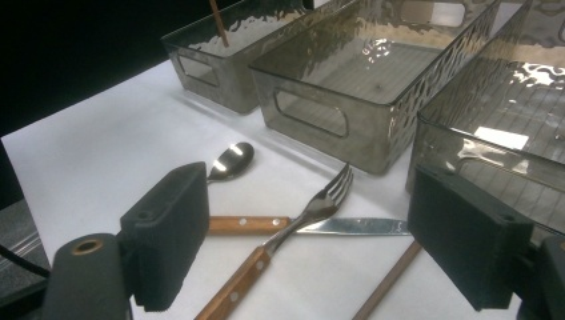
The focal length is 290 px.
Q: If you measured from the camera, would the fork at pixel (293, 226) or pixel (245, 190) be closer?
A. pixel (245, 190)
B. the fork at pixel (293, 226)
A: B
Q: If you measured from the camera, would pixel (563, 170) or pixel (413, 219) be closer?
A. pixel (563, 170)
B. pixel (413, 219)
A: B
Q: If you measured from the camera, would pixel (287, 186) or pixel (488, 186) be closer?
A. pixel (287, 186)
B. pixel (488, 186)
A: B
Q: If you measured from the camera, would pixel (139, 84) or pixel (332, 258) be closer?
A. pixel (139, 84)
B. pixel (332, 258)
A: B
